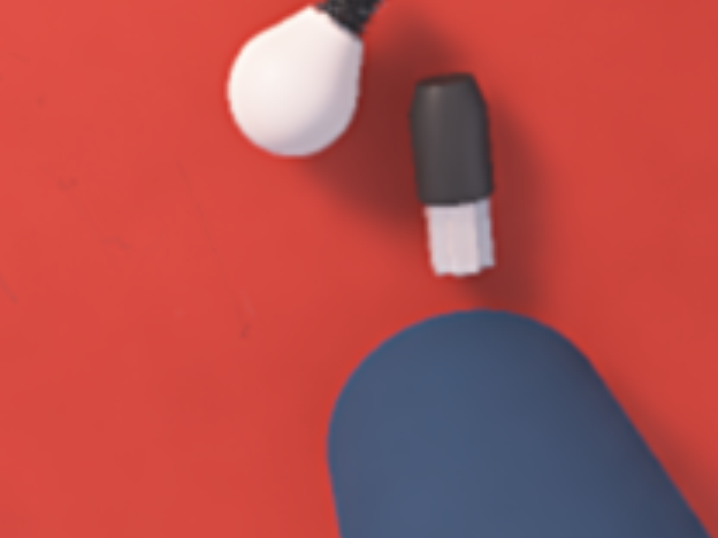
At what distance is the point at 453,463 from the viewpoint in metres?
0.213

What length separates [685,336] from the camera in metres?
0.280

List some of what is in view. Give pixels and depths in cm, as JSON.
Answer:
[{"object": "mug", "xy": [505, 505], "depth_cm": 19.6}, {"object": "bulb", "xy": [308, 67], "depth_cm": 23.0}, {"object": "plug", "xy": [453, 170], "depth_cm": 24.7}]

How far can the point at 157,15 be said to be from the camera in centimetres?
24.6

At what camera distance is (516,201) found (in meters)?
0.266

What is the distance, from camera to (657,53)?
25.9 centimetres
